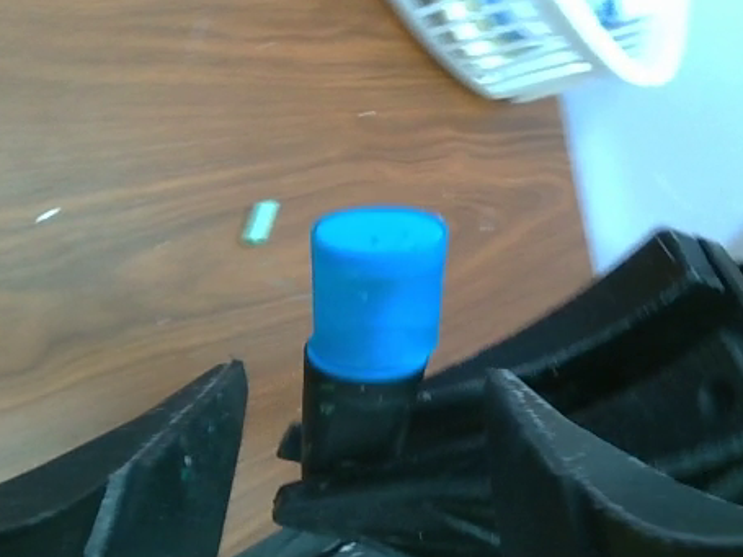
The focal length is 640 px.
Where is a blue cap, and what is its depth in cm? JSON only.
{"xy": [378, 257], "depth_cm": 12.1}
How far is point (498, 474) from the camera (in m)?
0.12
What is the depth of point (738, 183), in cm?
75.4
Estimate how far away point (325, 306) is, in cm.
13.1
